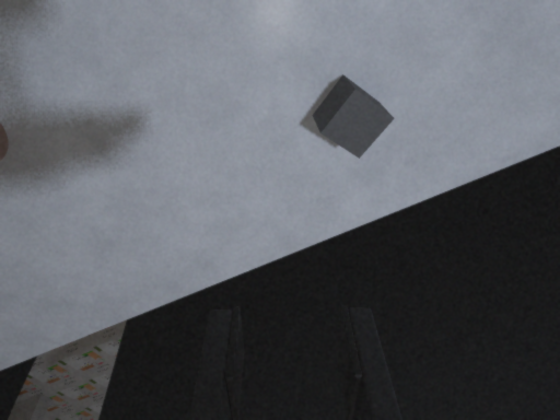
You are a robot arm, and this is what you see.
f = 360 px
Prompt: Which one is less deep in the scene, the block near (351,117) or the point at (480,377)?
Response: block near (351,117)

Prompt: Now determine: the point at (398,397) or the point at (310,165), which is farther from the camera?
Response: point at (398,397)

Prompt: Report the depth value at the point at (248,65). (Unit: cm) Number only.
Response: 39.6

